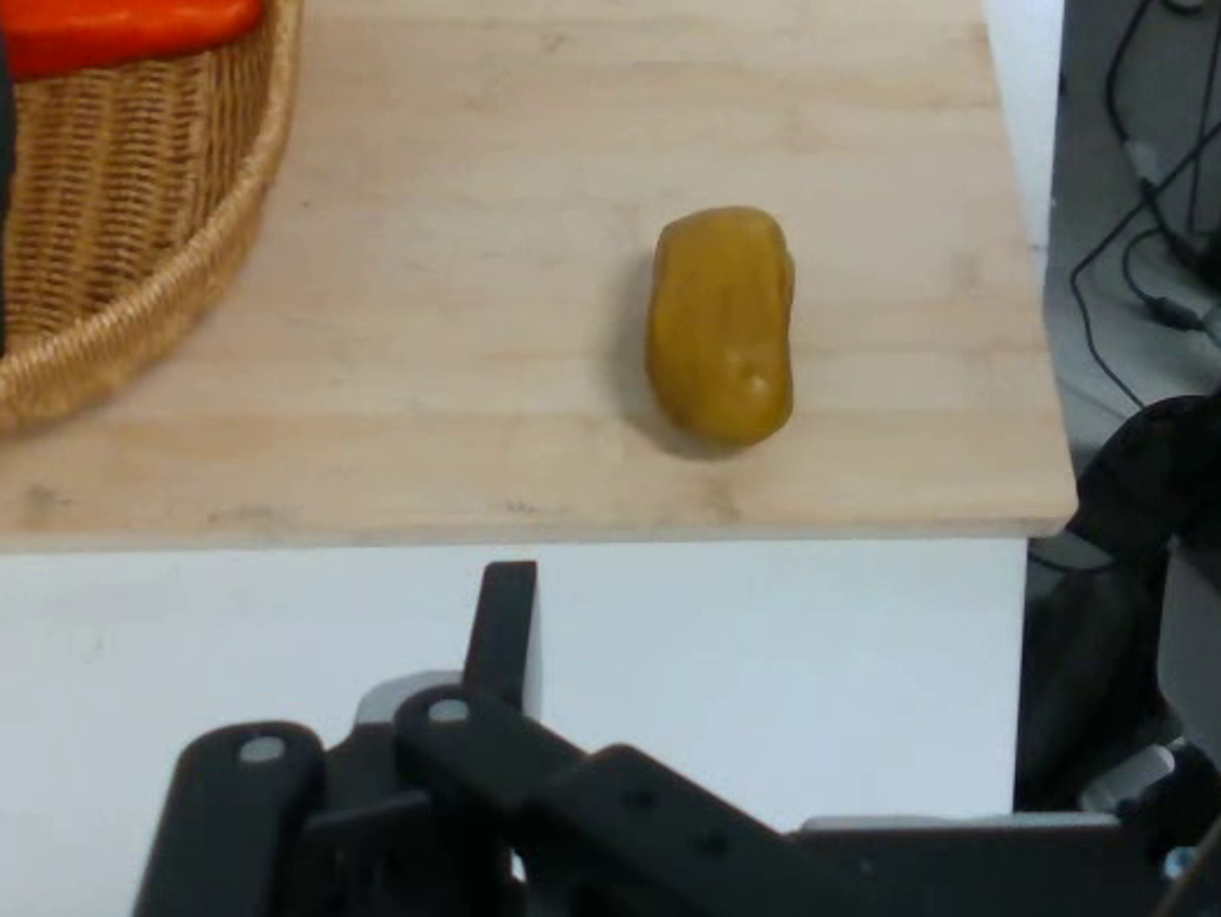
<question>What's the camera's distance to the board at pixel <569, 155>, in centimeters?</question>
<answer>About 58.6 cm from the camera.</answer>
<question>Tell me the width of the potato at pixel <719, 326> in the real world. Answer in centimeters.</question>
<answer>5.1 cm or so.</answer>
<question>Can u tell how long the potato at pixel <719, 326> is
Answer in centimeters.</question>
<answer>I'd say 9.0 cm.</answer>
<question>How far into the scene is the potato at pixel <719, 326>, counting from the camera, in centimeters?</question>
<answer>About 49.8 cm from the camera.</answer>
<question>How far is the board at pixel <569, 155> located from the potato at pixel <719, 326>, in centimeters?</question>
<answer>Around 13.0 cm.</answer>
